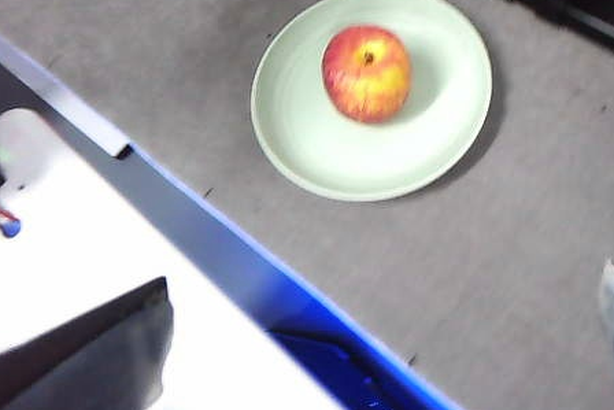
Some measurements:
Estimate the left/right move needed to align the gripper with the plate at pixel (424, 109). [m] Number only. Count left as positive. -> -0.027
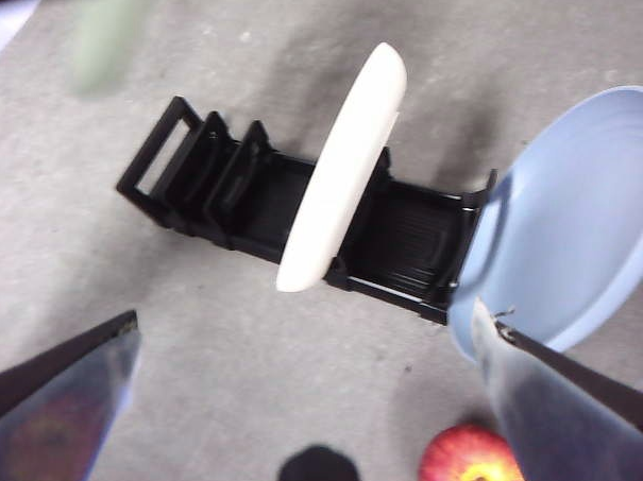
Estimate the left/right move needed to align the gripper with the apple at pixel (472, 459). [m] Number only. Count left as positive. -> -0.102
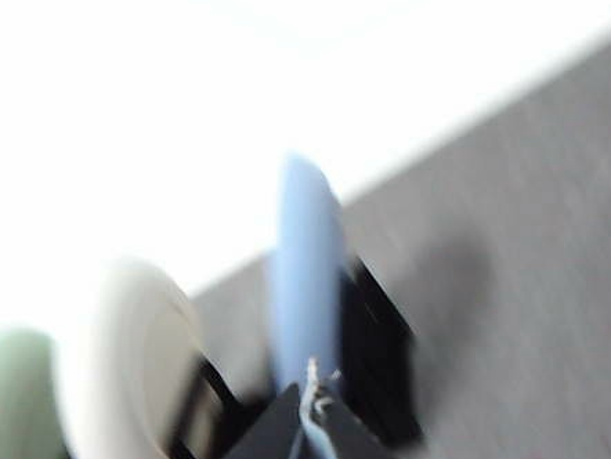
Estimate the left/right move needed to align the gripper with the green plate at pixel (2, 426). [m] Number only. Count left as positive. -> +0.233
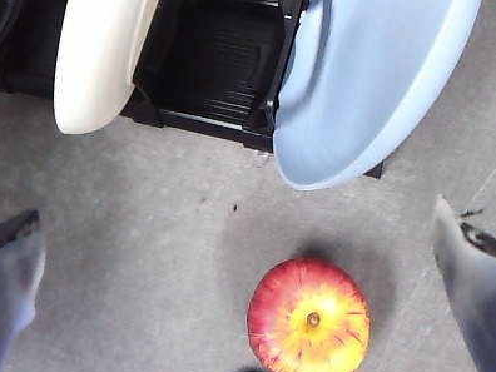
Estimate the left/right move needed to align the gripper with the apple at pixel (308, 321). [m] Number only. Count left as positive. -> -0.036
